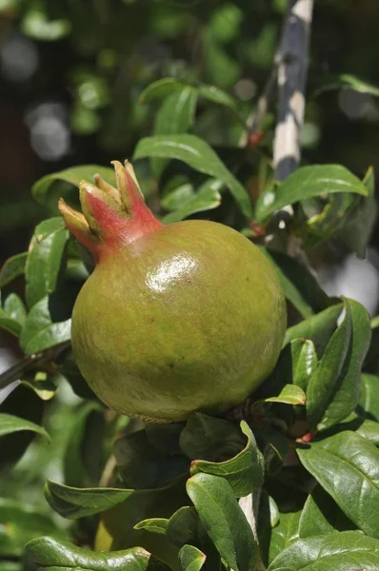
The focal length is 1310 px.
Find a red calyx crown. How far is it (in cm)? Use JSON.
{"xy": [109, 212], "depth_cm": 44.6}
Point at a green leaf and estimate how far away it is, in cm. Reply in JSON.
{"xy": [329, 370], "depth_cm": 45.6}
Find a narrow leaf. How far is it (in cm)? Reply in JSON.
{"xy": [195, 161], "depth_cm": 52.6}
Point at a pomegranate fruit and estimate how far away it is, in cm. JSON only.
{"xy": [169, 308], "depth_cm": 41.8}
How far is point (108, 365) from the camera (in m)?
0.426
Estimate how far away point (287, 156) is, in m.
0.568
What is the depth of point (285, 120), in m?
0.585
